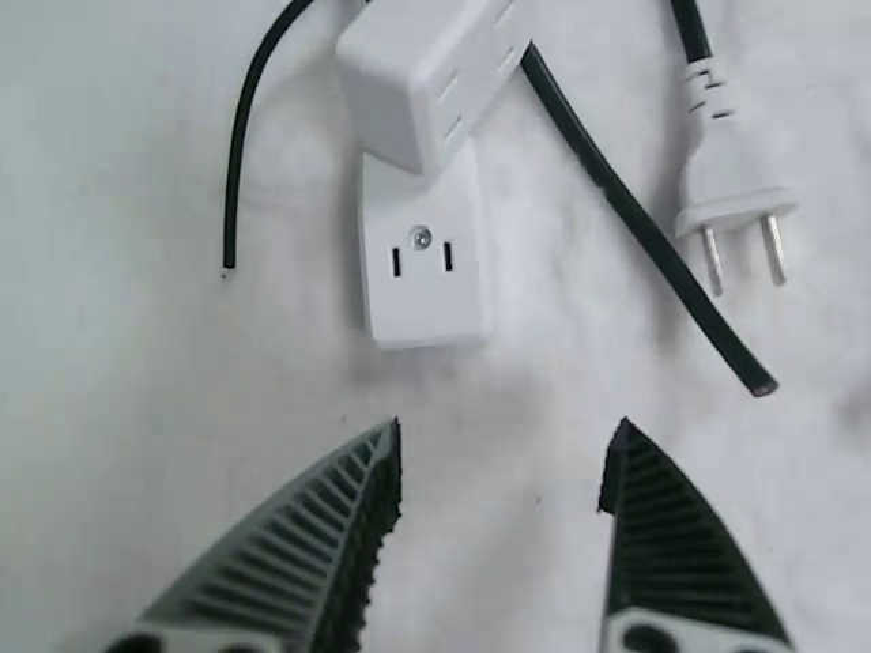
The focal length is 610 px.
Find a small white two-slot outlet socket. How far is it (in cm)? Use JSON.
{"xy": [428, 293], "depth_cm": 13.7}
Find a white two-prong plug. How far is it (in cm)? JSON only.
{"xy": [730, 187], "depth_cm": 13.1}
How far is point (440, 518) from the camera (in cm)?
15.5
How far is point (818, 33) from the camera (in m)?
0.14
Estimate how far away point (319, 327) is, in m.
0.17
